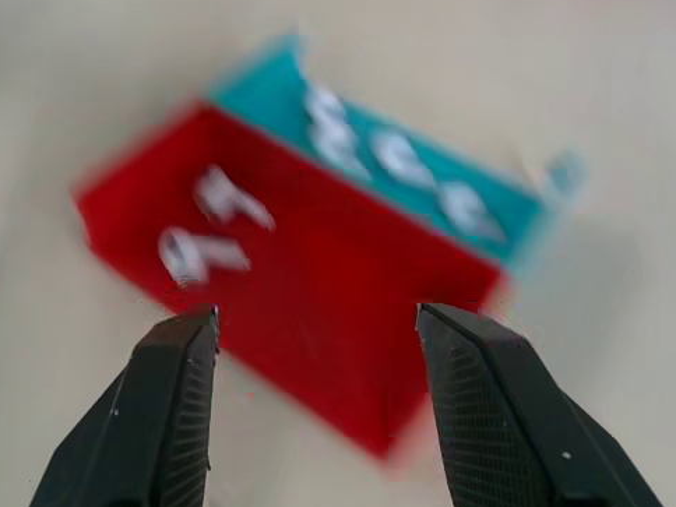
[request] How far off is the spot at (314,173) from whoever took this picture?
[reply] Roughly 24.2 centimeters.
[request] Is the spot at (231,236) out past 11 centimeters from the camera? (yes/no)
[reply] yes
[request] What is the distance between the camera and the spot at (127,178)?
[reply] Depth: 22.8 centimeters.
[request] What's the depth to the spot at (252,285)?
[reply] That's 23.0 centimeters.
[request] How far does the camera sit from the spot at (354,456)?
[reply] About 18.7 centimeters from the camera.
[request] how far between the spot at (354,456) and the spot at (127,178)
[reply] I get 14.4 centimeters.
